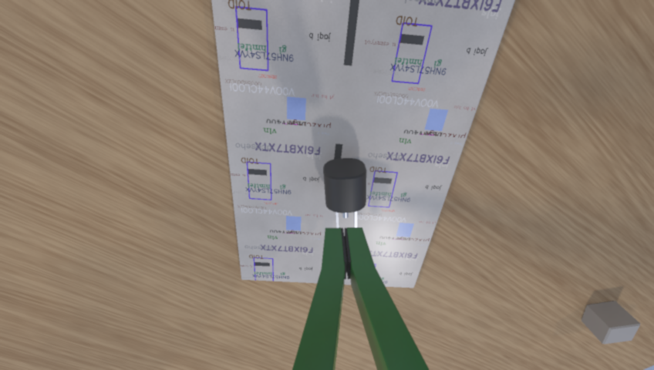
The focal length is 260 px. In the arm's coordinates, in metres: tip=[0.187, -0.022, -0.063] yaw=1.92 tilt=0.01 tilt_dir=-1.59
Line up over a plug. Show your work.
Plug: at (345, 186)
Going straight down, the gripper lands at: (340, 204)
Offset right in the image ≈ 0.003 m
Offset up in the image ≈ 0.013 m
Image right, in the arm's axes = (cos(yaw), sin(yaw)) = (cos(1.92), sin(1.92)) = (-0.342, 0.940)
Image up, in the arm's axes = (-sin(yaw), cos(yaw)) = (-0.940, -0.342)
Move = offset right × image right + offset up × image up = 0.003 × (-0.342, 0.940) + 0.013 × (-0.940, -0.342) = (-0.013, -0.002) m
New position = tip + move = (0.187, -0.022) + (-0.013, -0.002) = (0.174, -0.024) m
Length of the move = √((-0.013)² + (-0.002)²) = 0.013 m
Lined up before moving (within 0.02 m)? 0.013 < 0.02, so yes
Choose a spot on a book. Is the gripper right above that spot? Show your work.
Book: at (348, 105)
Going straight down, the gripper lands at: (340, 204)
Offset right in the image ≈ 0.006 m
Offset up in the image ≈ 0.055 m
Image right, in the arm's axes = (cos(yaw), sin(yaw)) = (cos(1.92), sin(1.92)) = (-0.342, 0.940)
Image up, in the arm's axes = (-sin(yaw), cos(yaw)) = (-0.940, -0.342)
Move = offset right × image right + offset up × image up = 0.006 × (-0.342, 0.940) + 0.055 × (-0.940, -0.342) = (-0.054, -0.013) m
New position = tip + move = (0.187, -0.022) + (-0.054, -0.013) = (0.133, -0.035) m
Length of the move = √((-0.054)² + (-0.013)²) = 0.056 m
Lined up (within 0.02 m)? 0.056 ≥ 0.02, so no
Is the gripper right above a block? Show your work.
Block: at (610, 322)
Going straight down, the gripper lands at: (340, 204)
Offset right in the image ≈ 0.269 m
Offset up in the image ≈ -0.154 m
Image right, in the arm's axes = (cos(yaw), sin(yaw)) = (cos(1.92), sin(1.92)) = (-0.342, 0.940)
Image up, in the arm's axes = (-sin(yaw), cos(yaw)) = (-0.940, -0.342)
Move = offset right × image right + offset up × image up = 0.269 × (-0.342, 0.940) + (-0.154) × (-0.940, -0.342) = (0.053, 0.306) m
New position = tip + move = (0.187, -0.022) + (0.053, 0.306) = (0.240, 0.284) m
Length of the move = √(0.053² + 0.306²) = 0.311 m
Lined up (within 0.02 m)? 0.311 ≥ 0.02, so no
